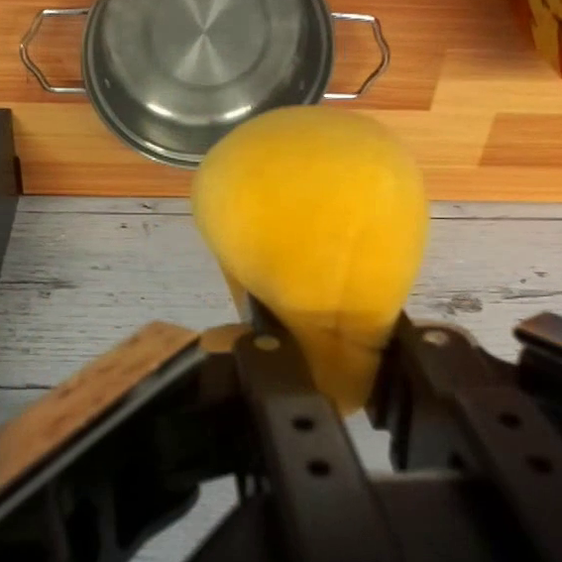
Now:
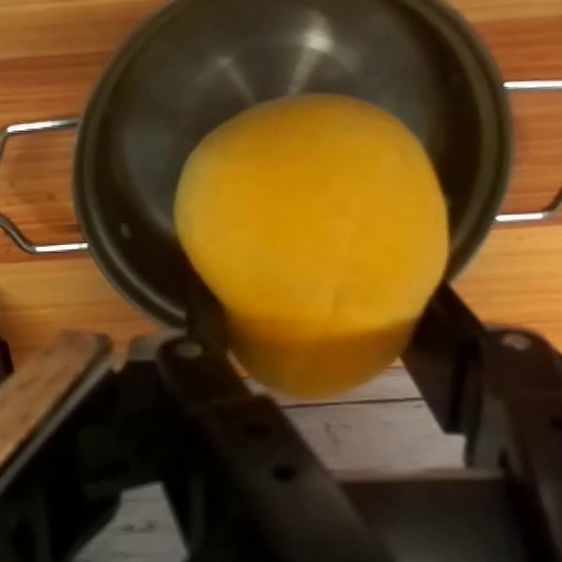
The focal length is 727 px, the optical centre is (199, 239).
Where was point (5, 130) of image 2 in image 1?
[42, 12]
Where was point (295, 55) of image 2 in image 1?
out of view
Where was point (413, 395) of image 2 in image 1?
hidden
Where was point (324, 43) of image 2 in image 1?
out of view
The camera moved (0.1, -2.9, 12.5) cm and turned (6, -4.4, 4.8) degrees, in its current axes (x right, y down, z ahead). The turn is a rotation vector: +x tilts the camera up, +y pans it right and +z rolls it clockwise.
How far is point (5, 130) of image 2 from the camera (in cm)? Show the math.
Same point in image 1: (42, 12)
Lens distortion: small
Without the rotation = (42, 12) rotated by (-6, 4.4, -4.8) degrees = (88, 107)
Shift in x = 88 - 5 = 83 px
Pixels from centre = 88 - 199 = -111 px
Depth = (focal length × move right - pixels from centre × move ahead) / shift = (727 × 0.1 - (-111) × 12.5) / 83 = (72.7 - (-1387.5)) / 83 = 1460.2 / 83 = 17.6 cm
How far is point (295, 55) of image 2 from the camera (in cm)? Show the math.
Same point in image 1: out of view, so can't triangulate
Depth by eye ≈ 17.8 cm
